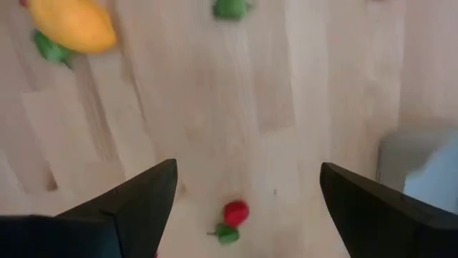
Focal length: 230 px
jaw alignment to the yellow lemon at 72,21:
left 15.4 cm, up 7.5 cm
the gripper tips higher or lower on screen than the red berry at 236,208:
higher
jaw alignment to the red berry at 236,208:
left 0.2 cm, down 15.7 cm
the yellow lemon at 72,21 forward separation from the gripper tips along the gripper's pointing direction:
13.4 cm
